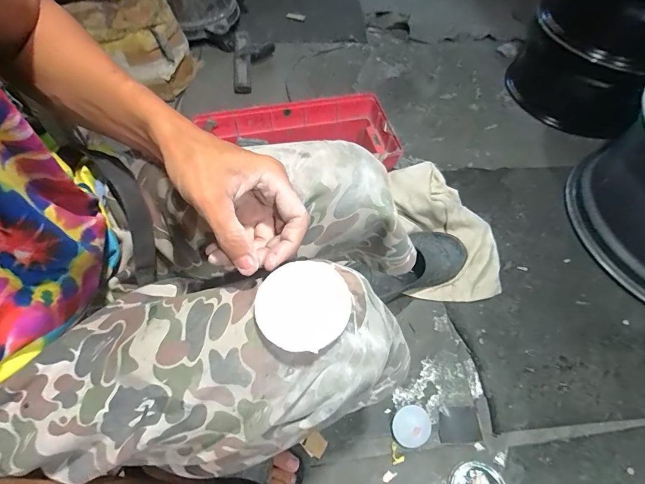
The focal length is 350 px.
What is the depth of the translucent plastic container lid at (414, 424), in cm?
57.7
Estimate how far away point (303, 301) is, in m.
0.240
